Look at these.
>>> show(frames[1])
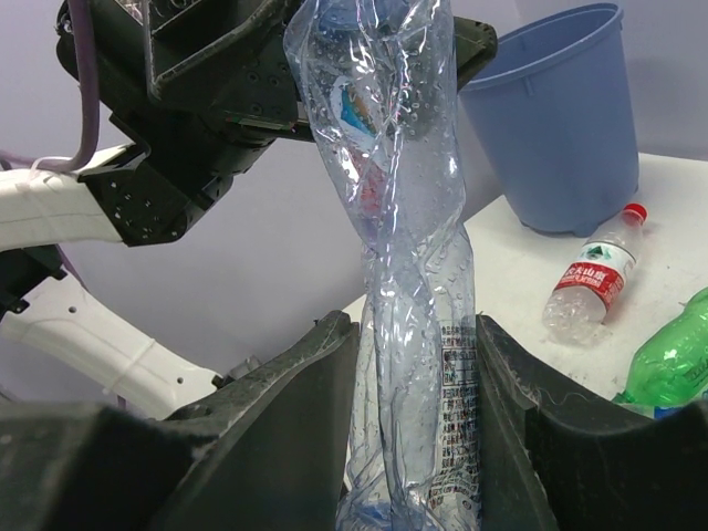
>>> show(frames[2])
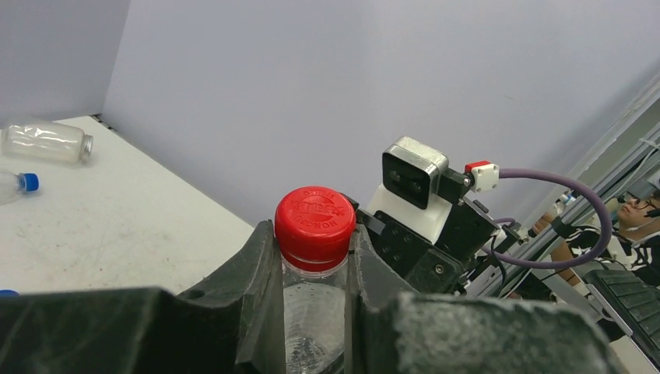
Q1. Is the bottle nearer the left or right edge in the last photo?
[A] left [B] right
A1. A

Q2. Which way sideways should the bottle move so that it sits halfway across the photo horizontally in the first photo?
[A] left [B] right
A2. A

